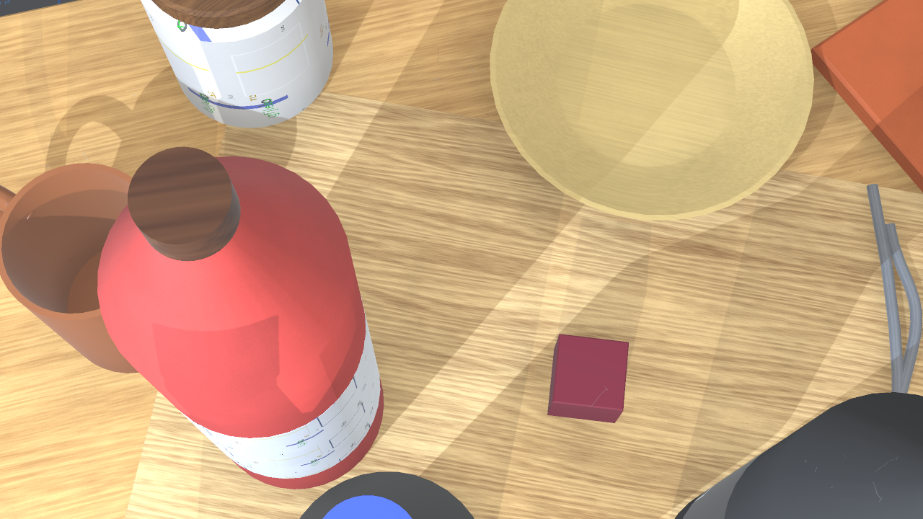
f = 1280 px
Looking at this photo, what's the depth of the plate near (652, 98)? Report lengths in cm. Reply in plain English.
In this image, the depth of the plate near (652, 98) is roughly 71.5 cm.
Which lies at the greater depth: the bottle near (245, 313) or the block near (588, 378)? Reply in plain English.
Between the block near (588, 378) and the bottle near (245, 313), the one that lies farther from the camera is the block.
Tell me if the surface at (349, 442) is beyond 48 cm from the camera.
Yep.
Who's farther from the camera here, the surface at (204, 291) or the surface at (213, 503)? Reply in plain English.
Depth comparison of the surface at (204, 291) and the surface at (213, 503): the farther is the surface at (213, 503).
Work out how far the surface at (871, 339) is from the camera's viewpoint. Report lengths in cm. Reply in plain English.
The surface at (871, 339) appears at a camera distance of 67.8 cm.
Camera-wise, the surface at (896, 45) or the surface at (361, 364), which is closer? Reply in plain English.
The surface at (896, 45) and the surface at (361, 364) differ in depth, and the closer of them is the surface at (361, 364).
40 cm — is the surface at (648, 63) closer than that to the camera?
Nope.
